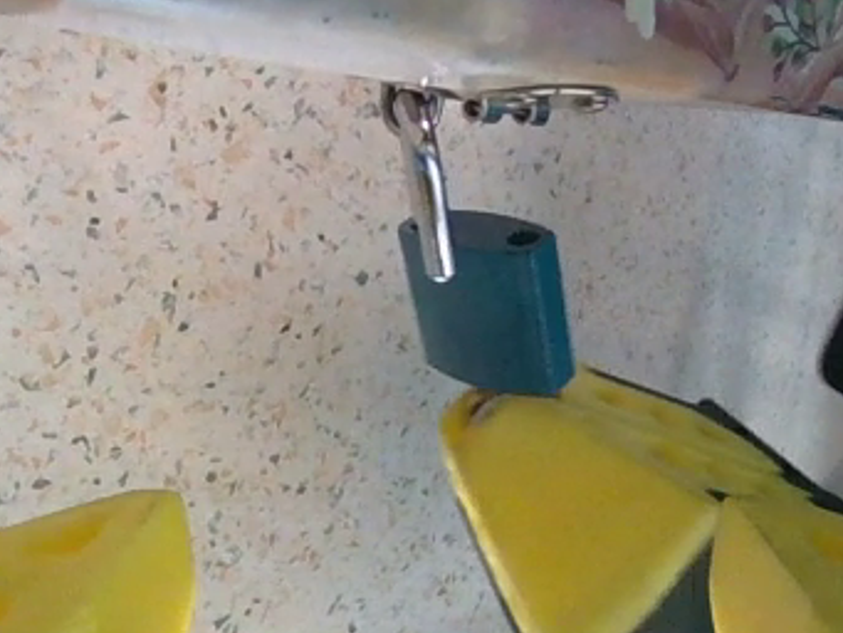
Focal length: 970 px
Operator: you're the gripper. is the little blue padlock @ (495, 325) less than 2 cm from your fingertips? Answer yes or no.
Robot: no
